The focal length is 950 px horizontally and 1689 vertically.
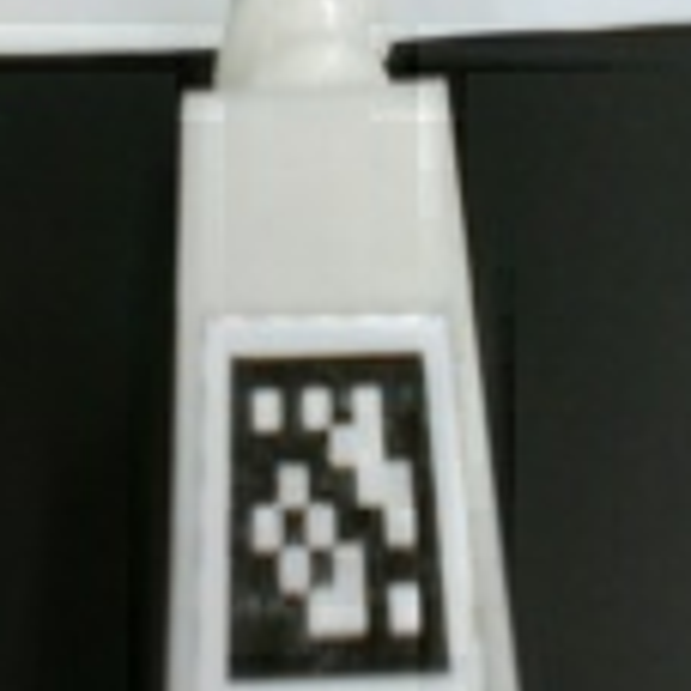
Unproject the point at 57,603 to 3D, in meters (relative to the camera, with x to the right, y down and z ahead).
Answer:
(-0.036, 0.018, 0.118)

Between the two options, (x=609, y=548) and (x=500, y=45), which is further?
(x=500, y=45)

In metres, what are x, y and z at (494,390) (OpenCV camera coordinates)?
(0.020, 0.003, 0.133)

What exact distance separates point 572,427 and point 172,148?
63 mm

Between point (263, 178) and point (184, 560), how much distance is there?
2.8 cm

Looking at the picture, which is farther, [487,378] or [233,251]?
[487,378]

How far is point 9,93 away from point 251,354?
70 millimetres

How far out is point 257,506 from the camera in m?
0.090

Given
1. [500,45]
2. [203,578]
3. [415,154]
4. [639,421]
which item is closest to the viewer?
[203,578]

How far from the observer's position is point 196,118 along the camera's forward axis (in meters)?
0.107

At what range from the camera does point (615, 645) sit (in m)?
0.121

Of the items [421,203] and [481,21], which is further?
[481,21]

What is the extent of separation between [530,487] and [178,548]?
5.6 centimetres

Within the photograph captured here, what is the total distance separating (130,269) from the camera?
13.6cm

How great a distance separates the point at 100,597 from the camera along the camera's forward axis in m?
0.118

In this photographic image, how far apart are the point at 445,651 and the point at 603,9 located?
0.094 metres

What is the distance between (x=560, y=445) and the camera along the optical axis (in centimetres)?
13.1

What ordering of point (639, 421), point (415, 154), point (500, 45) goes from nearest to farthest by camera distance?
point (415, 154) → point (639, 421) → point (500, 45)

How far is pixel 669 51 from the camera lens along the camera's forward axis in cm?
15.8

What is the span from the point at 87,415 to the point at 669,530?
77 millimetres

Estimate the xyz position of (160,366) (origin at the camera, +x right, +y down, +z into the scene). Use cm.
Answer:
(-2.6, 0.2, 13.1)

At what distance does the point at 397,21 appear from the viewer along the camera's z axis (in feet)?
0.514

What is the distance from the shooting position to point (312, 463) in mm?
92
